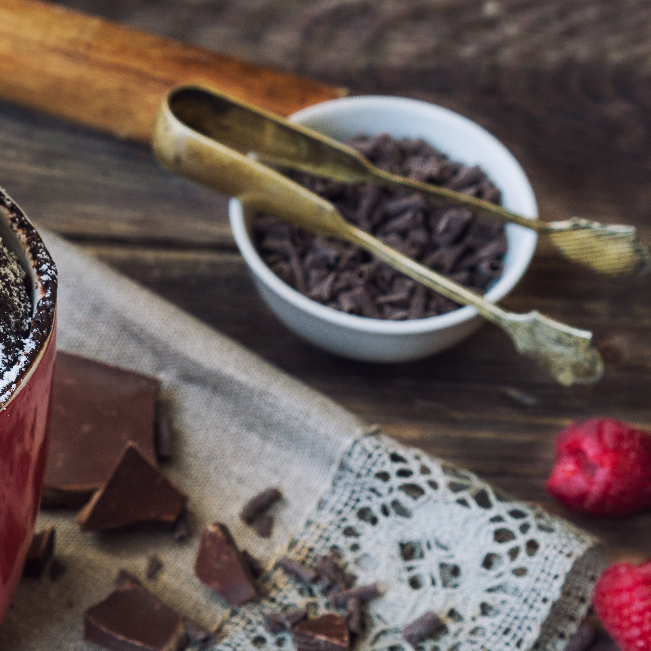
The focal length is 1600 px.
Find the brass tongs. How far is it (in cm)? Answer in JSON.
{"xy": [228, 170], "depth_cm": 37.8}
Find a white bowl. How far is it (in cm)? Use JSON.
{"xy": [396, 331], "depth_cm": 36.8}
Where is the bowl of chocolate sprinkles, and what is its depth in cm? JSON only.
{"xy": [399, 218], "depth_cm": 39.3}
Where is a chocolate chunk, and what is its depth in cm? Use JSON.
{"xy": [95, 425], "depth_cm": 35.8}
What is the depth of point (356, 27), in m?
0.465
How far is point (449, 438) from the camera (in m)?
0.382
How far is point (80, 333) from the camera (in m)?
0.380
